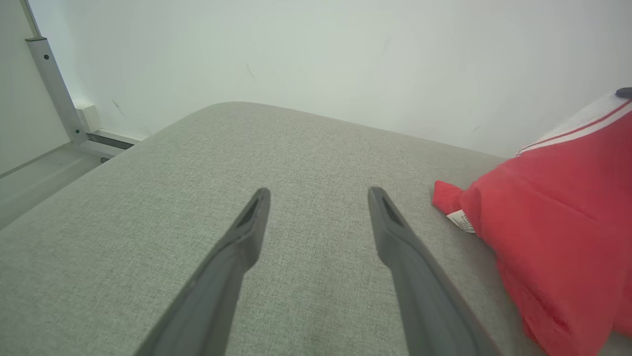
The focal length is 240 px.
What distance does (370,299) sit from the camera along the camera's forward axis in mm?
180

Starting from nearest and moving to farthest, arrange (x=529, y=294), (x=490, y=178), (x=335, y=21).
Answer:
(x=529, y=294) → (x=490, y=178) → (x=335, y=21)

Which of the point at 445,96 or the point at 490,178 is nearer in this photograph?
the point at 490,178

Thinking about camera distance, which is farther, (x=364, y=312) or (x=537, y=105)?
(x=537, y=105)

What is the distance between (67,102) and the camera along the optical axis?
25.73 inches

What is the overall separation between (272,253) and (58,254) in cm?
17.1

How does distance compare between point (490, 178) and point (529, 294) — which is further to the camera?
point (490, 178)

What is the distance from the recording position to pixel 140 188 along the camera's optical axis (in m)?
0.24

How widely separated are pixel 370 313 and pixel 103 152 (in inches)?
35.15

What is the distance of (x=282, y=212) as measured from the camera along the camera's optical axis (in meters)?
0.23

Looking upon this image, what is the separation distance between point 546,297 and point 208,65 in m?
0.75

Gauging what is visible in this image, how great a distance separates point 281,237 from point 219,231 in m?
0.06

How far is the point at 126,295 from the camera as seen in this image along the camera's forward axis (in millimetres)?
162

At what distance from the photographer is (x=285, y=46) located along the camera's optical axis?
0.56 m

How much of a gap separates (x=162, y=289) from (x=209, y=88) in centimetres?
61.4

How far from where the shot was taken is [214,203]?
232 mm

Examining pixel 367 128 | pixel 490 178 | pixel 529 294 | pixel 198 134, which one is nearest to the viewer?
pixel 529 294

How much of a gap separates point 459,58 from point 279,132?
0.44 meters

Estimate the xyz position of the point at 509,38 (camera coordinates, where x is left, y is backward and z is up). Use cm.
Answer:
(-39.4, -46.9, 30.7)

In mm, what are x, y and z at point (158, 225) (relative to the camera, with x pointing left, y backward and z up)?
(141, -207, -33)

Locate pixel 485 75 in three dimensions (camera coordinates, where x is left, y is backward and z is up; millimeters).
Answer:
(-370, -512, 248)

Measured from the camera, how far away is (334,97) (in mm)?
596

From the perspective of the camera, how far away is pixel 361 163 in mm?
316
